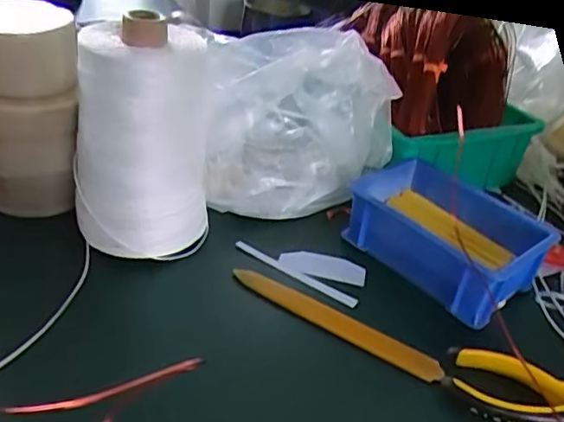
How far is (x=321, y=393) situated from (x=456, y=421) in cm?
10.5

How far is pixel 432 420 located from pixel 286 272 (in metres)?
0.15

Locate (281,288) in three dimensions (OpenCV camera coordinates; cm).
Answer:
(0.0, 5.7, 42.6)

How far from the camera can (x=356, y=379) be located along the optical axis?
0.42 m

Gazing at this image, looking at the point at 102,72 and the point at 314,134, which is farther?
the point at 314,134

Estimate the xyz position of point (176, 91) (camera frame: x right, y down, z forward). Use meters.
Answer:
(-0.076, -0.085, 0.410)

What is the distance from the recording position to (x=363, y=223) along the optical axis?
1.581ft

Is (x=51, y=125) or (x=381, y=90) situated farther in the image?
(x=381, y=90)

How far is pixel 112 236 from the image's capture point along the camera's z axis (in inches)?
17.08

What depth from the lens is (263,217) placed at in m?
0.50

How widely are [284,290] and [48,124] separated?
215 mm

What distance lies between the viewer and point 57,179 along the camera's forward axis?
47.0cm

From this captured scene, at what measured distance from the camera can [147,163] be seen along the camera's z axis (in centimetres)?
41.3

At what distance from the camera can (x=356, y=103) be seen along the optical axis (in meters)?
0.51

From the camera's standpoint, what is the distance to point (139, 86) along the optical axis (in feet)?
1.27

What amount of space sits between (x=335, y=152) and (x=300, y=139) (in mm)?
46

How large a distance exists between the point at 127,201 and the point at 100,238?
0.04 meters

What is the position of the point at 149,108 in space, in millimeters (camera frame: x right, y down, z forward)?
(-91, -70, 393)

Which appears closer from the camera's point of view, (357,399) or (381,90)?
(357,399)

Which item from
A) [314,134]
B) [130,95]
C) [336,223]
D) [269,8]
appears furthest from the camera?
[269,8]

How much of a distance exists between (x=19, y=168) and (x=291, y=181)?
0.703ft

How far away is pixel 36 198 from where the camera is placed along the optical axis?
1.577 ft

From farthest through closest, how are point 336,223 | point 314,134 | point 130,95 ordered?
point 336,223
point 314,134
point 130,95
